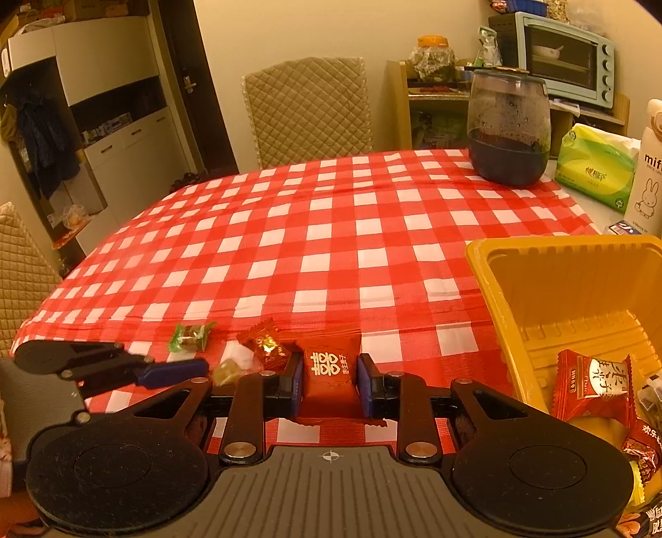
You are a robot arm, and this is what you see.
**In this picture, how far from the camera is the surface at (273, 228) in cm? No need to be exact. Answer in a sentence.**
The distance between the lens and the surface at (273, 228) is 36 cm.

**what depth is the surface at (226, 282) at
Use cm. No need to be exact. Answer in a sentence.**
Relative to the camera, the surface at (226, 282) sits at a depth of 30 cm.

**Find the depth of the surface at (276, 494). Use cm. No need to be exact. Answer in a sentence.**
From the lens, the surface at (276, 494) is about 4 cm away.

**At what distance from the camera does the surface at (349, 200) appear in cm? No need to be exact. Answer in a sentence.**
Looking through the camera, the surface at (349, 200) is about 38 cm away.

**How much distance lies between the surface at (349, 200) and the surface at (590, 212), point to point in cm? No need to be exact. Answer in a sentence.**
The distance separating the surface at (349, 200) and the surface at (590, 212) is roughly 34 cm.

**Which sits closer to the camera, the surface at (455, 192) or the surface at (211, 169), in this frame? Answer in a sentence.**
Out of the surface at (455, 192) and the surface at (211, 169), closest to the camera is the surface at (455, 192).

**Range to the surface at (590, 212) in cm? No need to be exact. Answer in a sentence.**
The surface at (590, 212) lies at roughly 30 cm from the camera.

